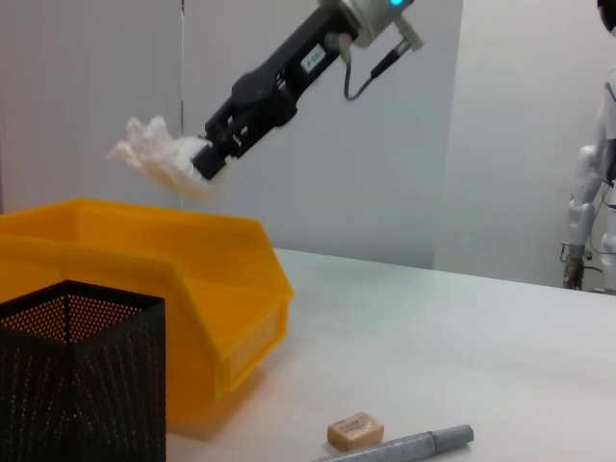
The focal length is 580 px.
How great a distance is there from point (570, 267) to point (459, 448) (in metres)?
2.05

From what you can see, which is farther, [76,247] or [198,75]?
[198,75]

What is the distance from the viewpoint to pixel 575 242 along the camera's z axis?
7.161 ft

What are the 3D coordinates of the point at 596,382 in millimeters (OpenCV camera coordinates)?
(247, 125, 497)

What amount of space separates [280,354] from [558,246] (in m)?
2.28

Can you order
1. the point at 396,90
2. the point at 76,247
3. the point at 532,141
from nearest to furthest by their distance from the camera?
the point at 76,247, the point at 396,90, the point at 532,141

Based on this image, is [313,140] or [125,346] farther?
[313,140]

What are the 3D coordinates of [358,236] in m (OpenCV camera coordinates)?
(0.084, 0.004, 0.862)

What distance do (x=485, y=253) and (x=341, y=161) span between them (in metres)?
1.91

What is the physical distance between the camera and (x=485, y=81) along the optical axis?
245.4cm

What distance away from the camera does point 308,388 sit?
460mm

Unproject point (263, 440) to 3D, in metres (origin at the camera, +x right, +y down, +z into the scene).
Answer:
(-0.025, 0.137, 0.389)

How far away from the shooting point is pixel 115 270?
378 millimetres

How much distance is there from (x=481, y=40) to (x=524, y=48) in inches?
6.68

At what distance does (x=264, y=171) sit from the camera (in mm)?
876

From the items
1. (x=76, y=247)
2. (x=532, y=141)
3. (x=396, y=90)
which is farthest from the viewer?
(x=532, y=141)

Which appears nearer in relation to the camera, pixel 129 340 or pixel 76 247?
pixel 129 340

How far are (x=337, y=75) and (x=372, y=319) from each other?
378mm

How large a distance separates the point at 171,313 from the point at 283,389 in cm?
13.0

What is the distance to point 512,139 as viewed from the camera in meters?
2.48

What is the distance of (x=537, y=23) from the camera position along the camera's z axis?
7.765 feet

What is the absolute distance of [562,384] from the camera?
0.49 metres

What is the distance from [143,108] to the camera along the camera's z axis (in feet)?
2.68
